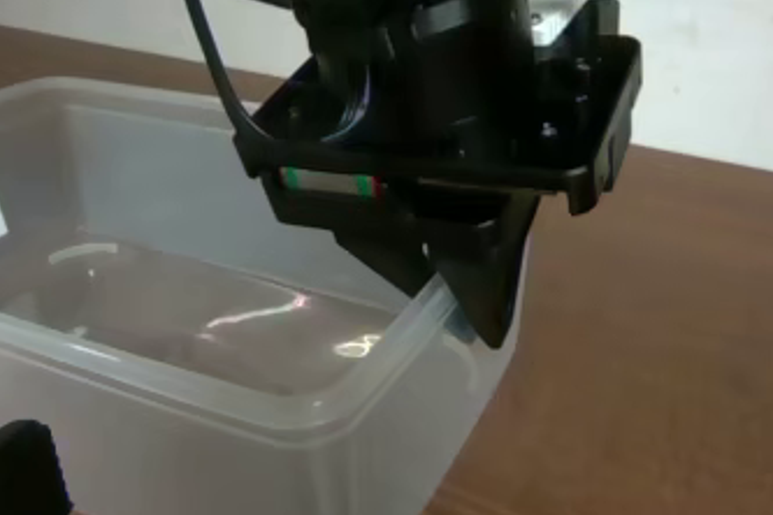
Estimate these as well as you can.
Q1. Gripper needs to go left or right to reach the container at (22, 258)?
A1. left

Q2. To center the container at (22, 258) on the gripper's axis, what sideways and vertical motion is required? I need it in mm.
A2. left 228, down 147

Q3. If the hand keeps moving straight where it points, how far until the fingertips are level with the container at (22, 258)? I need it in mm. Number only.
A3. 301

